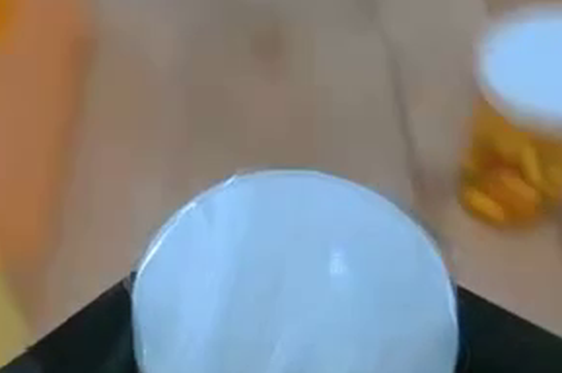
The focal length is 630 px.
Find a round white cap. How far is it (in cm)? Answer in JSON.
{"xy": [294, 302], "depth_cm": 8.7}
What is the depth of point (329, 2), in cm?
30.3
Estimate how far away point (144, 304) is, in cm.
8.9
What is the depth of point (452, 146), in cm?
24.9
